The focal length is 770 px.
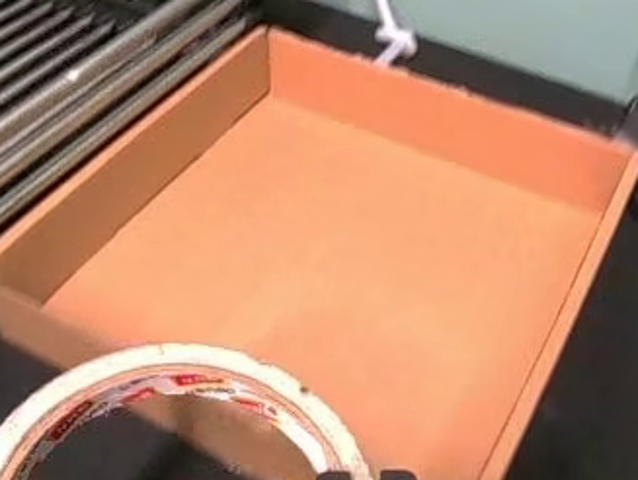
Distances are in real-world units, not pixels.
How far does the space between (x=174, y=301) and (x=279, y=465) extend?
0.099 meters

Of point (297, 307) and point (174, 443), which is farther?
point (297, 307)

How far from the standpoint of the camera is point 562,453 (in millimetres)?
270

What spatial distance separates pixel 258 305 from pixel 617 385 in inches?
5.70

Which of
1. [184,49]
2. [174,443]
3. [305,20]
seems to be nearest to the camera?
[174,443]

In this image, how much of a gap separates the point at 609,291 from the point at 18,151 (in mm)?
244

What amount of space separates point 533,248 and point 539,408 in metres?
0.083

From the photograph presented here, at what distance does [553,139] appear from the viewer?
0.346 meters

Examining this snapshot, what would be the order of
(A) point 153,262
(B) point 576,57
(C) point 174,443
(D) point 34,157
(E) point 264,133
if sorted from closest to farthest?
(C) point 174,443
(D) point 34,157
(A) point 153,262
(E) point 264,133
(B) point 576,57

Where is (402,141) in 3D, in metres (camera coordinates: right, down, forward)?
(0.043, -0.050, 0.392)

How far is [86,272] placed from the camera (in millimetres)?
330

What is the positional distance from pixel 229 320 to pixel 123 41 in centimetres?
12.2

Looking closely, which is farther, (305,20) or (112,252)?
(305,20)

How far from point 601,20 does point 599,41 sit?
0.48 inches

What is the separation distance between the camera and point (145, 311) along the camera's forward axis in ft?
1.034

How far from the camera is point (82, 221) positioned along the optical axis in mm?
321

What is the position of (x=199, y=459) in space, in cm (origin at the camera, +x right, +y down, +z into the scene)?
(-4.2, 7.7, 26.9)

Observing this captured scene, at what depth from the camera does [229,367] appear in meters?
0.191

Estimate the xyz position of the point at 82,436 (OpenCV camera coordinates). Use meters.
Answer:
(-0.085, 0.071, 0.276)

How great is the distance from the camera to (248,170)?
0.377 meters

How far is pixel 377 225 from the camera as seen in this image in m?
0.351

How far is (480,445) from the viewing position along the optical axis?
27.1 cm
